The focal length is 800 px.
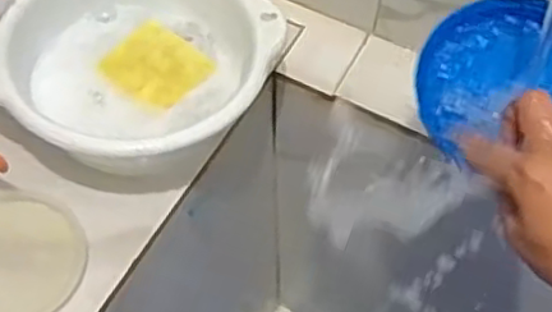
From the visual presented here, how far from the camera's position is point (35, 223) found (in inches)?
24.03

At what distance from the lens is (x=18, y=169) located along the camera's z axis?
63.5cm

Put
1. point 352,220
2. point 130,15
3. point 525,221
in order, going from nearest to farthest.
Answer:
point 525,221 < point 352,220 < point 130,15

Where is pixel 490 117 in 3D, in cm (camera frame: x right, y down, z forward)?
(13.7, -2.5, 51.0)

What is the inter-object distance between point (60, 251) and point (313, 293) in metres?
0.45

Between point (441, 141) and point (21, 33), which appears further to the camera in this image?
point (21, 33)

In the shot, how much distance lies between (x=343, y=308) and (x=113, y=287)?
0.45 m

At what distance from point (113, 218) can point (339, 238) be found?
0.647 feet

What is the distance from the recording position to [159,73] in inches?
25.96

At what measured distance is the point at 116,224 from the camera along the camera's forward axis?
2.014ft

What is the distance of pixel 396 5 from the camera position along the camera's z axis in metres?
0.71

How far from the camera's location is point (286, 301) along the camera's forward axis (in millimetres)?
1053

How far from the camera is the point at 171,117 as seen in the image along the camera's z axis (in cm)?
64.4

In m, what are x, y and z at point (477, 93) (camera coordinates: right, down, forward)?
(0.133, -0.041, 0.528)

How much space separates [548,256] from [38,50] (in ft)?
1.42

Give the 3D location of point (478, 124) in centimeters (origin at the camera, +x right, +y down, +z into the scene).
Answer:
(12.9, -2.0, 50.7)

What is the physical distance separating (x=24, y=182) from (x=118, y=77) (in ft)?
0.36

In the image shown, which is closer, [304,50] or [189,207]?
[189,207]

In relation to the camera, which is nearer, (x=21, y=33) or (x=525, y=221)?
(x=525, y=221)

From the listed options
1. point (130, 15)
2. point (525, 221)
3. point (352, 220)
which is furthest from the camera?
point (130, 15)

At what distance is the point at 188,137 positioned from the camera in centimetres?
57.5

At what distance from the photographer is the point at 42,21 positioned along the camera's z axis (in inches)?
25.71
